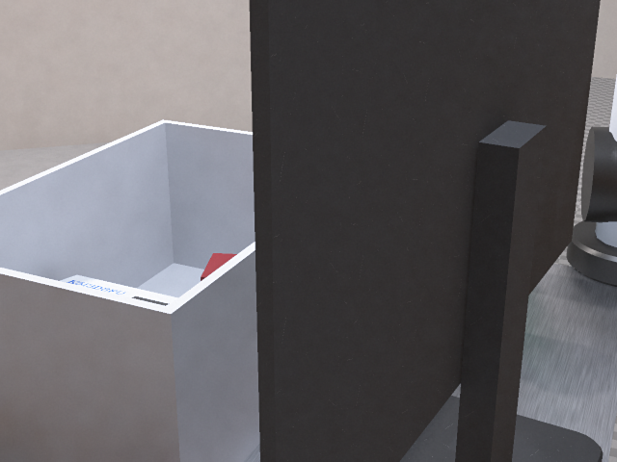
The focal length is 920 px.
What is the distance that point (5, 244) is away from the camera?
79.8 centimetres

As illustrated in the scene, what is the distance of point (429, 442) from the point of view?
2.374 ft

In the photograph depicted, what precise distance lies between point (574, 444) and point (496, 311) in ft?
0.665

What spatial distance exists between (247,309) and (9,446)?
0.213 m

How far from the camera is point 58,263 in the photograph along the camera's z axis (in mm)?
868

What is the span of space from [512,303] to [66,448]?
0.338 meters

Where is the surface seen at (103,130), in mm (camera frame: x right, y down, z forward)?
(-838, -412, 3756)

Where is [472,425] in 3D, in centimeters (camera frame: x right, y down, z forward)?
(11.1, 13.2, 62.1)

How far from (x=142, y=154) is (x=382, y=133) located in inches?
22.67

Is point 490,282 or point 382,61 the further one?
point 490,282

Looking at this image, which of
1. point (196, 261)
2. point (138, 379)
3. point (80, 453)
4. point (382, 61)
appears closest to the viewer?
point (382, 61)

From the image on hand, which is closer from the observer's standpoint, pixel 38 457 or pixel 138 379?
pixel 138 379

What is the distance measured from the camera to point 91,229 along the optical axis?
0.905 metres

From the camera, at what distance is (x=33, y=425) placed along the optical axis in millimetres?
679

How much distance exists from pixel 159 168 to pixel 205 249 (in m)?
0.105

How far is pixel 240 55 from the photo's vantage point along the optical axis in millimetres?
3791

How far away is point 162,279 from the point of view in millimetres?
1015

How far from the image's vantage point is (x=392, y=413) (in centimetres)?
51.3

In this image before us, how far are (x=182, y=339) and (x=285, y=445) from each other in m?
0.213

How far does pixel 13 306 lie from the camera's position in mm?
643

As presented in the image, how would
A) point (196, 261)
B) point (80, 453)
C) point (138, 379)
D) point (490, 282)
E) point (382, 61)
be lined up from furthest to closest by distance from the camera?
point (196, 261), point (80, 453), point (138, 379), point (490, 282), point (382, 61)

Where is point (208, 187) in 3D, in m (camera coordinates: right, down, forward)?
(-0.108, -0.048, 0.997)
